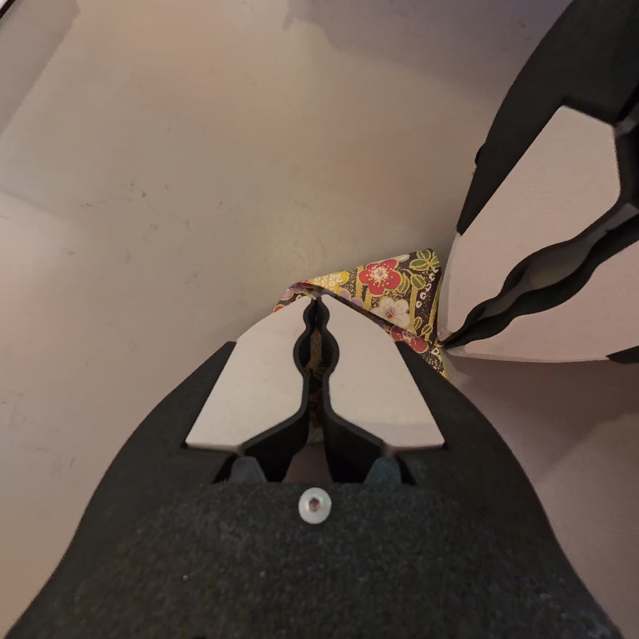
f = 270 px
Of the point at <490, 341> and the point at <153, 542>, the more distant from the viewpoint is the point at <490, 341>.
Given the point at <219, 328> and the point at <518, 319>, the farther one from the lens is the point at <219, 328>.
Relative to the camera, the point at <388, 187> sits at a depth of 0.152 metres.
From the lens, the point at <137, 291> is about 0.157 metres away.
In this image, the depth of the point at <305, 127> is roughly 0.161 metres.
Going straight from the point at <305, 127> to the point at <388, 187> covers 0.063 metres.
